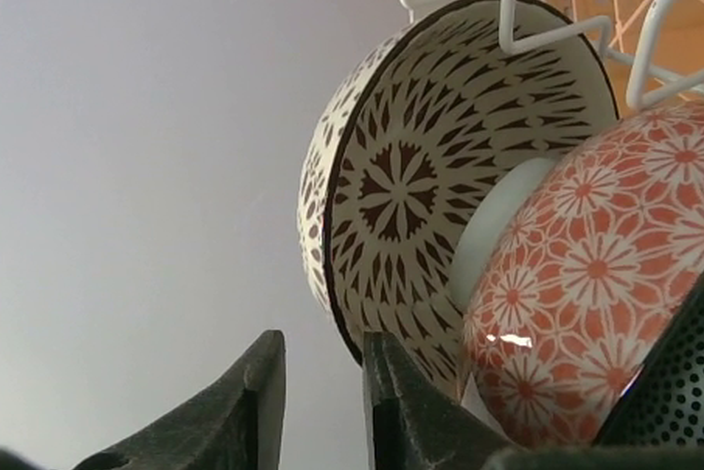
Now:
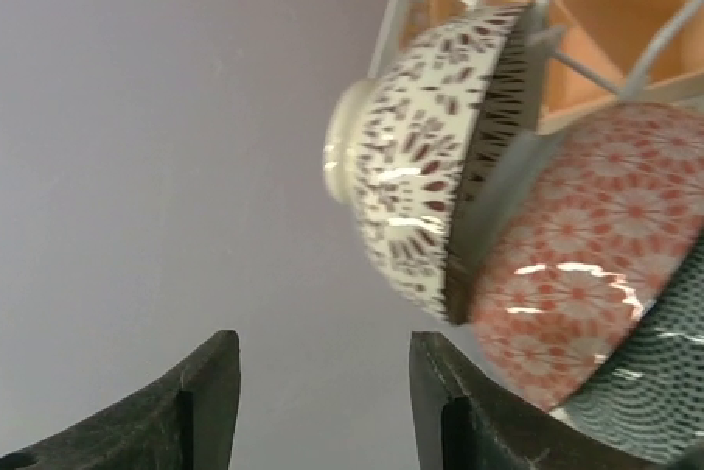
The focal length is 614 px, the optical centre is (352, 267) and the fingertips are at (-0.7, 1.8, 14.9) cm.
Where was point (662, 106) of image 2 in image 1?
[692, 104]
